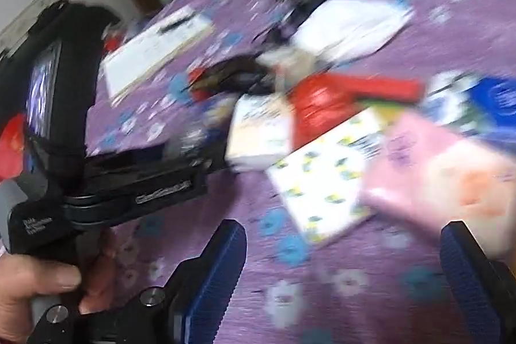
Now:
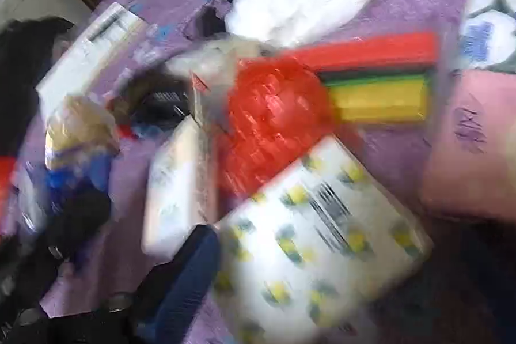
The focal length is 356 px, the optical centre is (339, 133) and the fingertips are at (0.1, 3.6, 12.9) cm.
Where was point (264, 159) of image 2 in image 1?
[309, 129]
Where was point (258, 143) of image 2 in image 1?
[307, 119]
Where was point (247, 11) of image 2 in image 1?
[309, 34]
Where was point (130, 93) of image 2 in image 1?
[223, 69]
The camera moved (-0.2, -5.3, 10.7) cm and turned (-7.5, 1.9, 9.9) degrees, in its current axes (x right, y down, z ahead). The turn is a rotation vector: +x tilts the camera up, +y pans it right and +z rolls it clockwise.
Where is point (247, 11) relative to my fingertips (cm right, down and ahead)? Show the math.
Same point in image 1: (309, 34)
Lens distortion: too large to triangulate
Depth by eye ≈ 20.0 cm
Right of the camera ≈ -5.5 cm
Down from the camera ≈ -7.3 cm
Offset = (right, down, depth) - fingertips = (-5.5, -7.3, 20.0) - (0.1, 3.6, 12.9) = (-5.6, -10.9, 7.1) cm
Would closing now pinch that exact spot? no
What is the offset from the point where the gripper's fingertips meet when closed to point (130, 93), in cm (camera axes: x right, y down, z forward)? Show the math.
Same point in image 1: (223, 69)
Lens distortion: too large to triangulate
Depth by eye ≈ 18.0 cm
Right of the camera ≈ -12.2 cm
Down from the camera ≈ -2.4 cm
Offset = (right, down, depth) - fingertips = (-12.2, -2.4, 18.0) - (0.1, 3.6, 12.9) = (-12.3, -6.0, 5.1) cm
Would closing now pinch that exact spot? no
